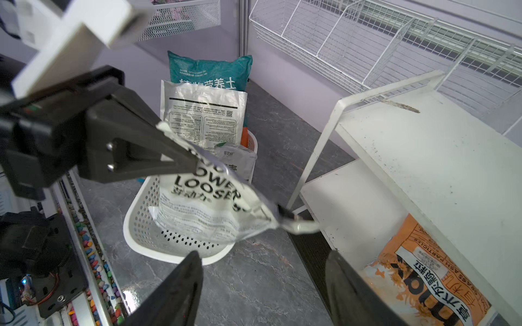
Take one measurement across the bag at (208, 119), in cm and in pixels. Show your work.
Physical size ≈ 18.7 cm
Edge pixels: (160, 112), (243, 124)
Size in pixels = √((243 - 160)² + (124 - 112)²) = 84 px
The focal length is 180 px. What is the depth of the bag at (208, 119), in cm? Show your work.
Distance = focal length · physical size / size in pixels = 180 · 18.7 / 84 = 40.1 cm
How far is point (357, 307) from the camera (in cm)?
6.0
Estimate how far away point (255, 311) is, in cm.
38.3
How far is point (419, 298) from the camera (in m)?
0.24
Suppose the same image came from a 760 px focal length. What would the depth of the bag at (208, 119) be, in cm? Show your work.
Distance = focal length · physical size / size in pixels = 760 · 18.7 / 84 = 169.2 cm
